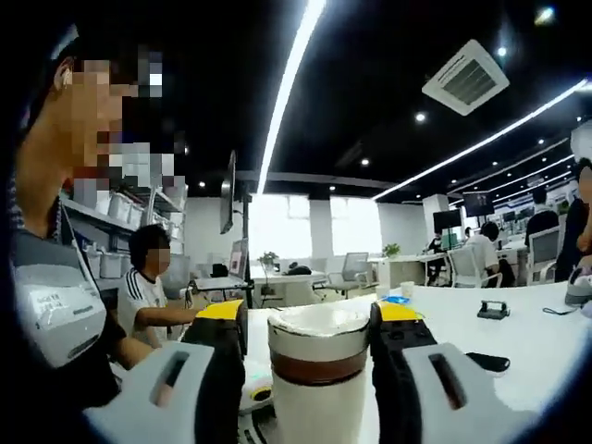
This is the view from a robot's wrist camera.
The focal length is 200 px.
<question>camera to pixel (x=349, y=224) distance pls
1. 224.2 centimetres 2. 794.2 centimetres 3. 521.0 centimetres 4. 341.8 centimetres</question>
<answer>3</answer>
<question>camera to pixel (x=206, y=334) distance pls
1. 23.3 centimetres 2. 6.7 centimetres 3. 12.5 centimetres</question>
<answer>2</answer>
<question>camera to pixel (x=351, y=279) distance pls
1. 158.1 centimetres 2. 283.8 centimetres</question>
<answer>2</answer>
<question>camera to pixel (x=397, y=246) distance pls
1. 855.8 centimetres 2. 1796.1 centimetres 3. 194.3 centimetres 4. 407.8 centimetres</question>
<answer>4</answer>
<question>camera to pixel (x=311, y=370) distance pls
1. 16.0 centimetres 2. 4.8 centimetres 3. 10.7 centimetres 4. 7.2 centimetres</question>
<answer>4</answer>
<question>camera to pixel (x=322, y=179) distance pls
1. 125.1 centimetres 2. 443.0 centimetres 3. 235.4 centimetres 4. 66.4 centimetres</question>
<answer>2</answer>
